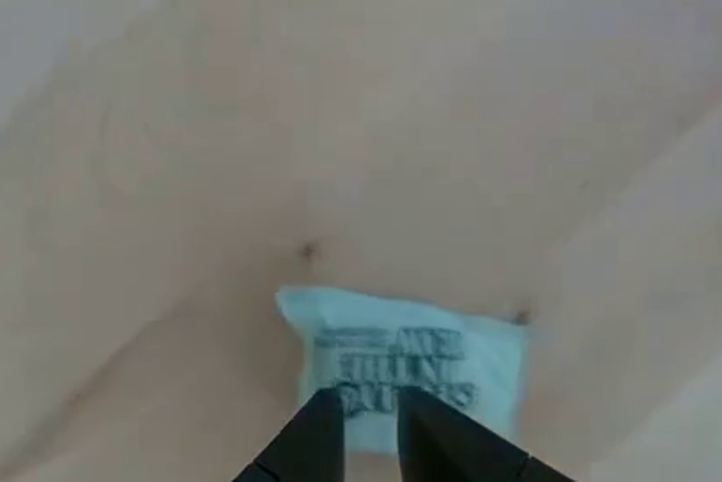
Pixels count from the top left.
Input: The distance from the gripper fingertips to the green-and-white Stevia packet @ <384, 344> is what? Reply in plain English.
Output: The green-and-white Stevia packet @ <384, 344> sits 2.0 cm from the gripper's fingertips.
